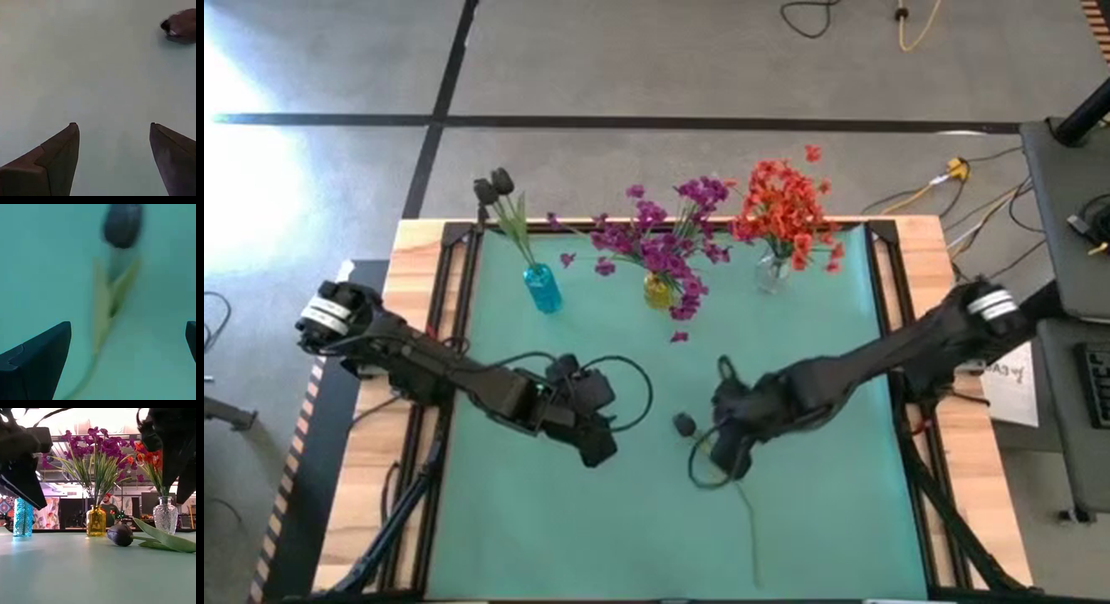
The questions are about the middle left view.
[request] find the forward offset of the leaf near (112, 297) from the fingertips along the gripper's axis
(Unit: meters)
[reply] Close to 0.070 meters.
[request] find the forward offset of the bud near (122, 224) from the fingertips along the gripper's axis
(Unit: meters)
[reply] Close to 0.068 meters.
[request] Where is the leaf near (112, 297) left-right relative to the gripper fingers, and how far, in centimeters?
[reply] Should be 1.5 centimeters to the left.
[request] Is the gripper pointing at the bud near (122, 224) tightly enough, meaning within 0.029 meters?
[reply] nope
